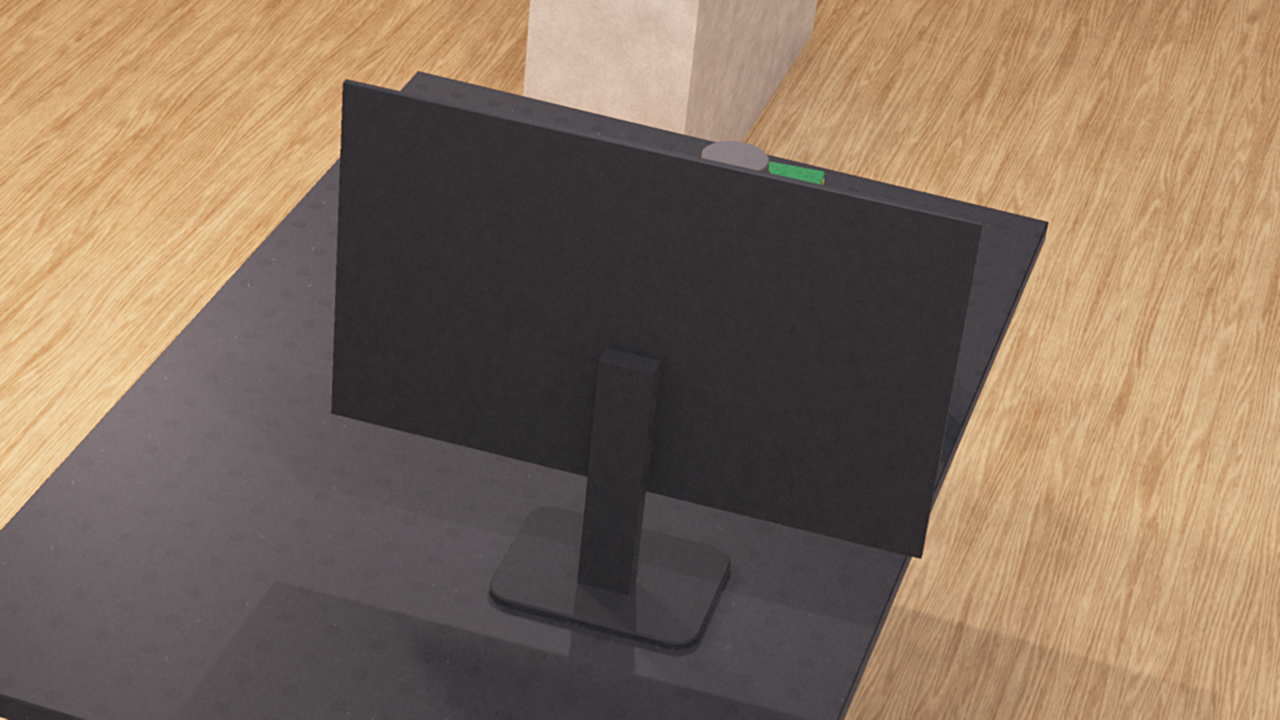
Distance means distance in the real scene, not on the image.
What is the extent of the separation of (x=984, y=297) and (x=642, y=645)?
82.1 centimetres

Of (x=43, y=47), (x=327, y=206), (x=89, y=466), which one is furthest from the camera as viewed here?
(x=43, y=47)

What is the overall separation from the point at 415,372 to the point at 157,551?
0.323m

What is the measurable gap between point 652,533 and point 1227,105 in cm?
267.9

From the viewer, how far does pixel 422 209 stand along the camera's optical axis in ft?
8.705

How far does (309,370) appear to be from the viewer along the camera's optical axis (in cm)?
309.3

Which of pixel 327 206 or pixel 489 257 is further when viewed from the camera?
pixel 327 206

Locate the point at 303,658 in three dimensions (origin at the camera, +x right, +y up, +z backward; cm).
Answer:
(-32.6, -28.9, -268.1)

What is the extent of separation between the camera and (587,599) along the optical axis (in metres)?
2.780

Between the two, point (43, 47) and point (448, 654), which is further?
point (43, 47)

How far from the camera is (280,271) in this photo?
128.33 inches

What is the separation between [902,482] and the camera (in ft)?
8.722

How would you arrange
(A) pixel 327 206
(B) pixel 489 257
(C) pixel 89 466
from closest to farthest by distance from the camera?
(B) pixel 489 257, (C) pixel 89 466, (A) pixel 327 206

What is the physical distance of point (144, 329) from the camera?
168.15 inches

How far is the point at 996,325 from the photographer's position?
10.836 ft

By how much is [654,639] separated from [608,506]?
139mm

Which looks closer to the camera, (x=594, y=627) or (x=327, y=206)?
(x=594, y=627)

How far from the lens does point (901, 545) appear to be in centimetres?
269.7

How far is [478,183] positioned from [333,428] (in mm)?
488

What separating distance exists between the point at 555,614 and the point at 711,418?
0.261 metres

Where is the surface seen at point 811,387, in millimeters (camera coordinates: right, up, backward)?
(163, -26, -2632)

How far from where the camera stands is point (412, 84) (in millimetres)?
3675

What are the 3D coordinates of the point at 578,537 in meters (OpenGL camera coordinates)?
(-0.064, -0.184, -2.865)
